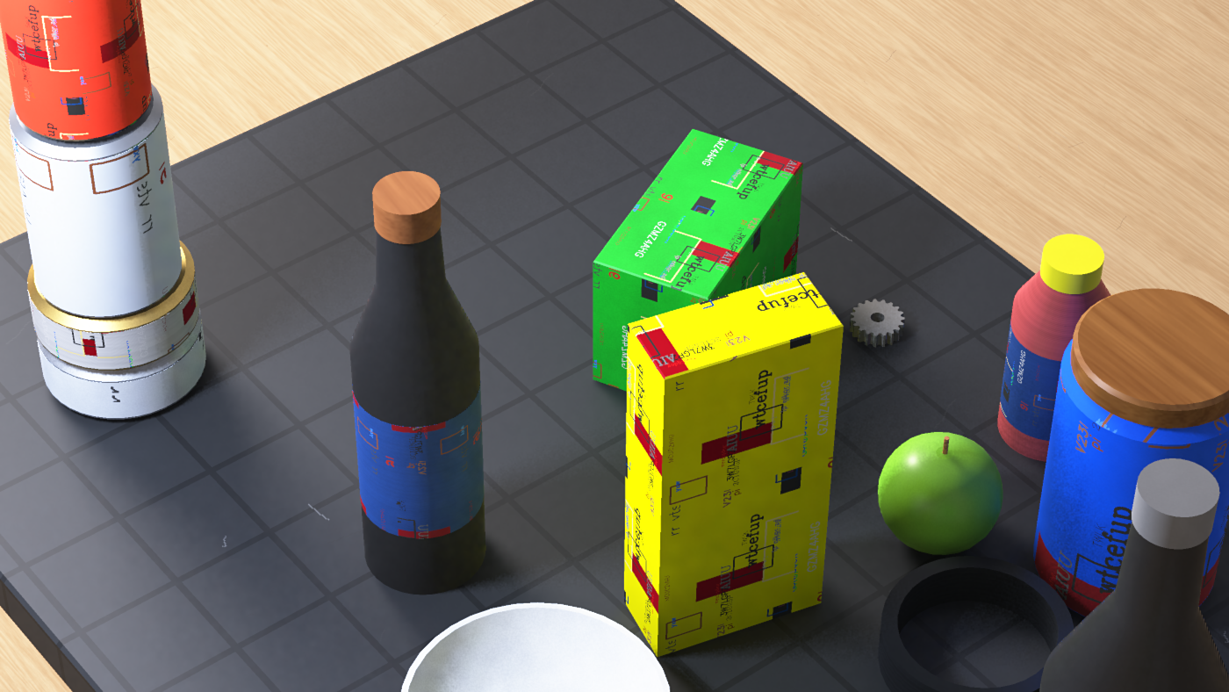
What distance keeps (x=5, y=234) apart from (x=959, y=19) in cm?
97.5

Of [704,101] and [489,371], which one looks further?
[704,101]

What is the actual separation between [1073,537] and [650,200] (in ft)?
0.949

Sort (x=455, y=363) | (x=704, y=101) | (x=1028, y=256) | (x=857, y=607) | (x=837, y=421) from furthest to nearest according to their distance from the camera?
(x=1028, y=256)
(x=704, y=101)
(x=837, y=421)
(x=857, y=607)
(x=455, y=363)

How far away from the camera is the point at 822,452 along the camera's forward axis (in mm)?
1378

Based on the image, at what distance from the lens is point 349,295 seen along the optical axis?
1.613 meters

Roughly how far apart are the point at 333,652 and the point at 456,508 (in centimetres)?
9.1

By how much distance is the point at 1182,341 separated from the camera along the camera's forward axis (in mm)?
1371

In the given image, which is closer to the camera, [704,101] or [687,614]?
[687,614]

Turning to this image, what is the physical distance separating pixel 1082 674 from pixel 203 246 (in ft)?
2.185

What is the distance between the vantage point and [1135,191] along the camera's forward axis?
2.823 m

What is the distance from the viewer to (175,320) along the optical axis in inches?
59.55

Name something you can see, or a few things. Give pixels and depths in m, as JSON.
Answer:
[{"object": "box", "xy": [729, 461], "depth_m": 1.354}]

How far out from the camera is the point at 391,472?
140.0 cm

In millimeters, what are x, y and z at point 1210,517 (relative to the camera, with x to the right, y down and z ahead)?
(217, 63, 1088)

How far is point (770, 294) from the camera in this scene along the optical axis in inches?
52.76

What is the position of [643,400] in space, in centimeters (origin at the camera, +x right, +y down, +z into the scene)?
(1.3, 2.4, 133.6)

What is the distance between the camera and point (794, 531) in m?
1.407
